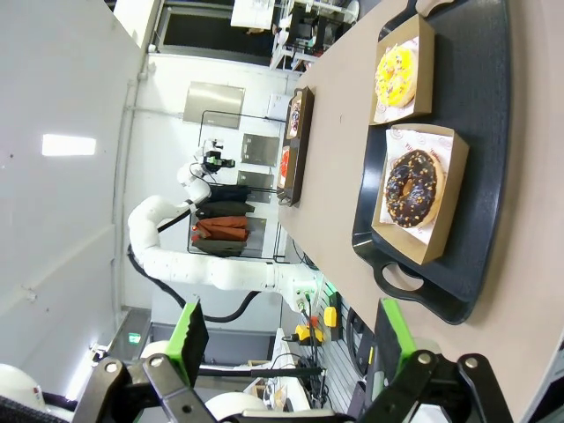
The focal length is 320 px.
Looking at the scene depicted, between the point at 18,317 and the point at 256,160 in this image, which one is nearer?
the point at 18,317

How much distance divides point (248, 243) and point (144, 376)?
4.404 metres

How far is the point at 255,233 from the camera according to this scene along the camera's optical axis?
14.618 feet

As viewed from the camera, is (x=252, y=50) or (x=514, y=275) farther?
(x=252, y=50)

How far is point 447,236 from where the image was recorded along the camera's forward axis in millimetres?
318

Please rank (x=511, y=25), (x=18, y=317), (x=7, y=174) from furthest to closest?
(x=18, y=317)
(x=7, y=174)
(x=511, y=25)

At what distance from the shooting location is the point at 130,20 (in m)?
3.234

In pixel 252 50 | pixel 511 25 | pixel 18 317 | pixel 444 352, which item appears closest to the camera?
pixel 511 25

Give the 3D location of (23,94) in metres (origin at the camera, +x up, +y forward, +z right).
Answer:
(0.837, 1.518, -1.749)

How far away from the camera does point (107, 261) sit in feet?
11.615

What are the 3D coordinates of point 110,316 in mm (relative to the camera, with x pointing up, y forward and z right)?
(-1304, 3699, -2298)

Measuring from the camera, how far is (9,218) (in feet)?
5.199

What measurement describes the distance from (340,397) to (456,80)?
862 millimetres

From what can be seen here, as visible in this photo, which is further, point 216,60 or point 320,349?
point 216,60

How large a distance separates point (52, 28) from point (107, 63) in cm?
114.6

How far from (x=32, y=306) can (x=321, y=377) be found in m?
2.285

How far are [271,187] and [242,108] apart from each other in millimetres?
1150

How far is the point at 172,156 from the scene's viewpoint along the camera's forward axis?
4.044 meters

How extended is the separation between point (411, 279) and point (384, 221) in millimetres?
87

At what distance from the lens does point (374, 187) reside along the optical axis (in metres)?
0.482

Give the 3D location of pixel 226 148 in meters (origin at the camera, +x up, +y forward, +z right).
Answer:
(0.942, 4.161, -0.750)

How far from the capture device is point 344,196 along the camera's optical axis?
0.646m

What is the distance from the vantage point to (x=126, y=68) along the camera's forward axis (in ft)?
10.728
